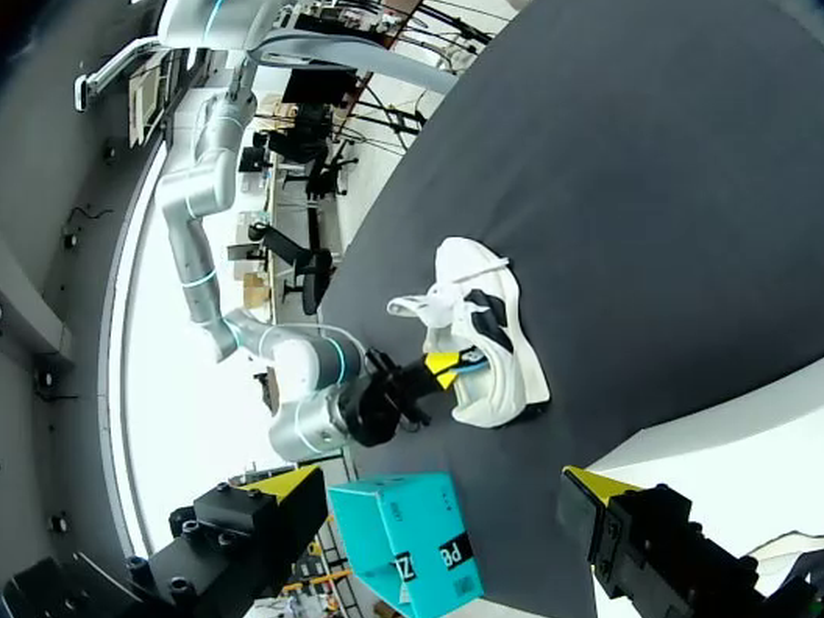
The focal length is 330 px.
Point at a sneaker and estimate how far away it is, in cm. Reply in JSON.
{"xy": [468, 309], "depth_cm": 41.8}
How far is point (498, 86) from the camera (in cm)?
42.1
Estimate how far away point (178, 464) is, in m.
2.264
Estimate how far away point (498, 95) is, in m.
0.424
